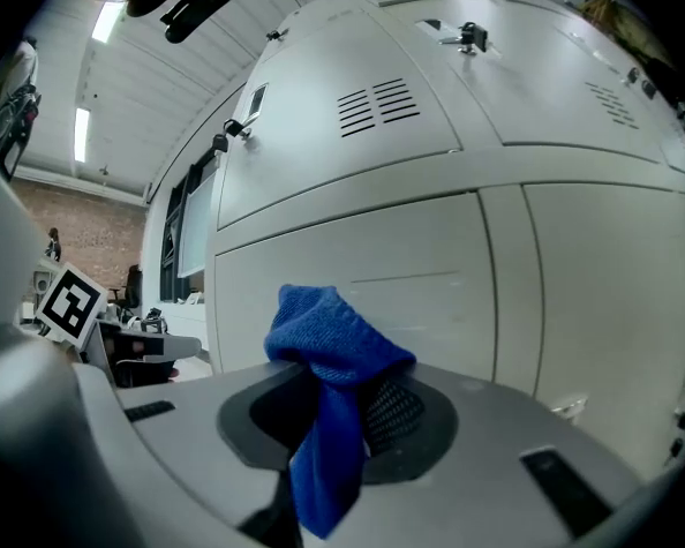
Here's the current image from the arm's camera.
Tell me the distance from the viewpoint to the bunched blue cloth at (335, 362). In inches, please. 3.1
Tell me the distance from the viewpoint to the spot at pixel (279, 209). In inches, please. 5.7
Tell me the distance from the viewpoint to the spot at pixel (438, 336). In inches, please. 3.6
